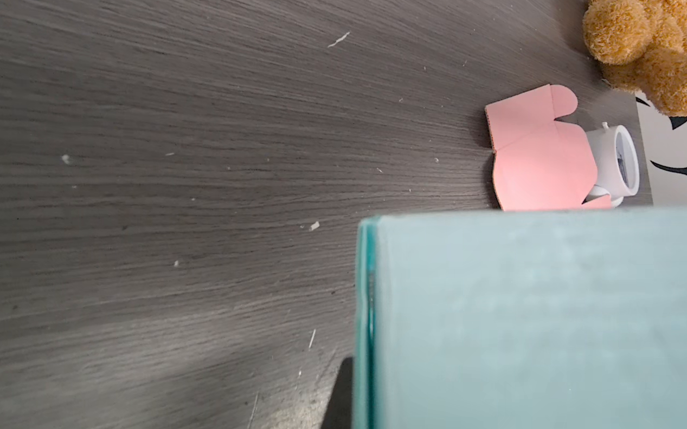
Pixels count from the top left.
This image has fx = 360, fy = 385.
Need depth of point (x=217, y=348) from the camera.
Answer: The camera is 18 cm from point (x=217, y=348).
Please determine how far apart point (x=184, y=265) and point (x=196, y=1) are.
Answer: roughly 12 cm
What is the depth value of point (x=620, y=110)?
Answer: 55 cm.
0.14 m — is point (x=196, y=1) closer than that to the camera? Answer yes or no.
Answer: no
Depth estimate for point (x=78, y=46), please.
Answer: It's roughly 16 cm from the lens.
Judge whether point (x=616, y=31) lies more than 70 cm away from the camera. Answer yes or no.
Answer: no
